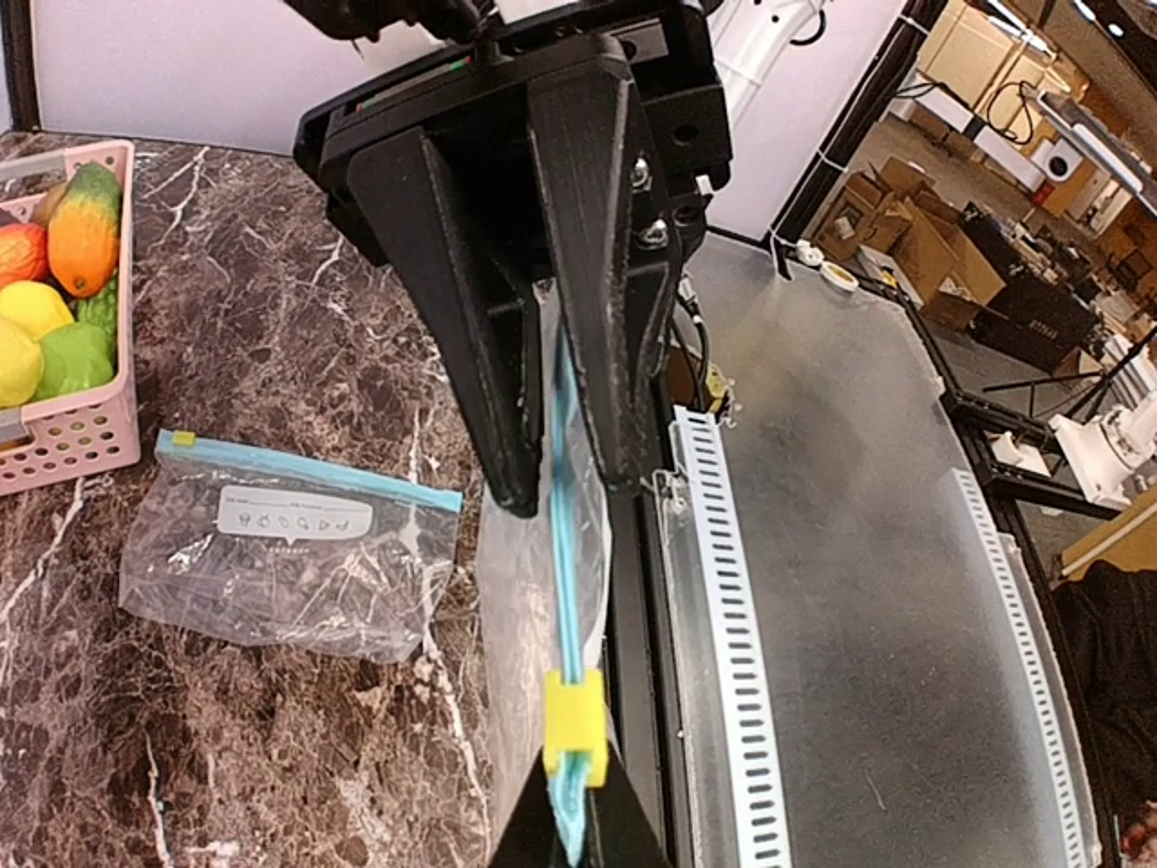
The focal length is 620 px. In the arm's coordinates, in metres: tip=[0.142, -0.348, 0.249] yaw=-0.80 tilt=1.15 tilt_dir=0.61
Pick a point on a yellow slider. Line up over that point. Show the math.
Yellow slider: at (575, 715)
Going straight down, the gripper lands at: (423, 833)
Offset right in the picture ≈ -0.008 m, after correcting for the viewing angle (in raw pixels, the point is right of the landing spot)
Offset up in the picture ≈ 0.003 m
Picture right, in the arm's axes = (cos(yaw), sin(yaw)) = (cos(-0.80), sin(-0.80)) = (0.697, -0.717)
Picture up, in the arm's axes = (-sin(yaw), cos(yaw)) = (0.717, 0.697)
Move = offset right · picture right + offset up · picture up = -0.008 · (0.697, -0.717) + 0.003 · (0.717, 0.697) = (-0.003, 0.008) m
Goal = tip + move = (0.142, -0.348) + (-0.003, 0.008) = (0.139, -0.340) m
Distance to move = √((-0.003)² + 0.008²) = 0.009 m
Already lined up (within 0.02 m)? 0.009 < 0.02, so yes
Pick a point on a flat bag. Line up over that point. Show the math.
Flat bag: at (273, 570)
Going straight down, the gripper lands at: (423, 833)
Offset right in the picture ≈ -0.100 m
Offset up in the picture ≈ 0.131 m
Picture right, in the arm's axes = (cos(yaw), sin(yaw)) = (cos(-0.80), sin(-0.80)) = (0.697, -0.717)
Picture up, in the arm's axes = (-sin(yaw), cos(yaw)) = (0.717, 0.697)
Move = offset right · picture right + offset up · picture up = -0.100 · (0.697, -0.717) + 0.131 · (0.717, 0.697) = (0.024, 0.163) m
Goal = tip + move = (0.142, -0.348) + (0.024, 0.163) = (0.166, -0.185) m
Distance to move = √(0.024² + 0.163²) = 0.165 m
Already lined up (within 0.02 m)? 0.165 ≥ 0.02, so no
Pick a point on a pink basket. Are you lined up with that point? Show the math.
Pink basket: at (64, 443)
Going straight down, the gripper lands at: (423, 833)
Offset right in the picture ≈ -0.238 m
Offset up in the picture ≈ 0.156 m
Picture right, in the arm's axes = (cos(yaw), sin(yaw)) = (cos(-0.80), sin(-0.80)) = (0.697, -0.717)
Picture up, in the arm's axes = (-sin(yaw), cos(yaw)) = (0.717, 0.697)
Move = offset right · picture right + offset up · picture up = -0.238 · (0.697, -0.717) + 0.156 · (0.717, 0.697) = (-0.054, 0.279) m
Goal = tip + move = (0.142, -0.348) + (-0.054, 0.279) = (0.088, -0.069) m
Distance to move = √((-0.054)² + 0.279²) = 0.284 m
Lined up (within 0.02 m)? 0.284 ≥ 0.02, so no
